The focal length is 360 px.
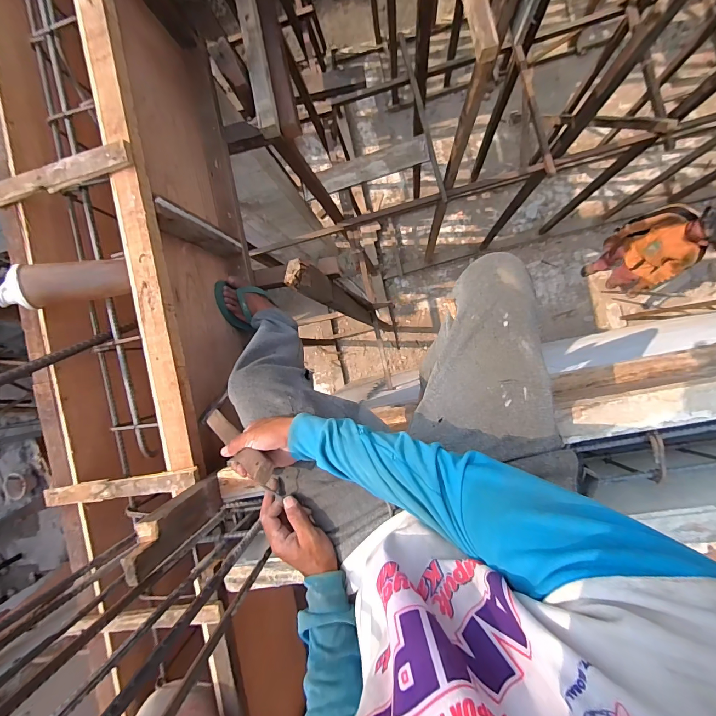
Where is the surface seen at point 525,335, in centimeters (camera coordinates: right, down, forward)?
(24.2, -3.3, 51.4)

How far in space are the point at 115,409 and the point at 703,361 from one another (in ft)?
4.596

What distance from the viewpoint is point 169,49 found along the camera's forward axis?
3.063 feet

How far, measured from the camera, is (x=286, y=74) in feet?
3.414

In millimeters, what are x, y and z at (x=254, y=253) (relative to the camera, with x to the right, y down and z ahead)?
(-647, -654, 2224)

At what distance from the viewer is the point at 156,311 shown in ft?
2.187

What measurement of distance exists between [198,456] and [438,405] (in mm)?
470

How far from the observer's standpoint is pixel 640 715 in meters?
0.163

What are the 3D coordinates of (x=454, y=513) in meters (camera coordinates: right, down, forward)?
(0.097, 0.157, 0.358)

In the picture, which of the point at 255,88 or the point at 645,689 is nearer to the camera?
the point at 645,689

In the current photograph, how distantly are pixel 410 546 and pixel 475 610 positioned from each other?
114 mm

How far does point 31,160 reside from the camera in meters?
0.759

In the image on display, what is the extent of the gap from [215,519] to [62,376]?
1.412 ft

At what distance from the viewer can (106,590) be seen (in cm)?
66.7

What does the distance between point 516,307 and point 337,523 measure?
1.330 ft

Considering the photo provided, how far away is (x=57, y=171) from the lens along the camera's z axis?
67.3 cm

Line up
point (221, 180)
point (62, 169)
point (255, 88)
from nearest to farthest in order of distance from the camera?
point (62, 169), point (255, 88), point (221, 180)

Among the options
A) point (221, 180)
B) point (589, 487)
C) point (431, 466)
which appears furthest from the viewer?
point (221, 180)

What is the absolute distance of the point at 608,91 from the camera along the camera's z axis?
1405mm

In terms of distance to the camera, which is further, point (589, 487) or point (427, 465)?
point (589, 487)

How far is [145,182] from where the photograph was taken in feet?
2.220

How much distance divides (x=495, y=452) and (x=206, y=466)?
21.14 inches

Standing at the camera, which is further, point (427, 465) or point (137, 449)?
point (137, 449)
